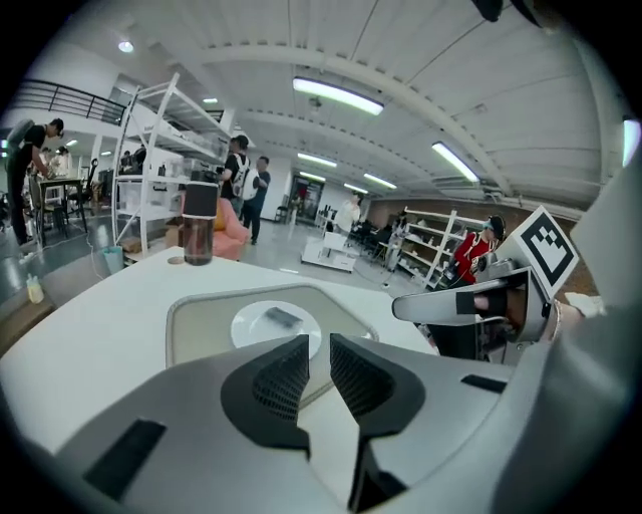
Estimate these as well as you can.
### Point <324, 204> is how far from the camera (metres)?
Approx. 5.405 metres.

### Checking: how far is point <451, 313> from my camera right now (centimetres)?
Approx. 10.3 centimetres.

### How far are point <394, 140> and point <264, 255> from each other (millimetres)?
Approx. 3491 millimetres.

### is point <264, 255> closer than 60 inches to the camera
Nope.

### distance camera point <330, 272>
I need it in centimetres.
Approx. 262.8 centimetres.

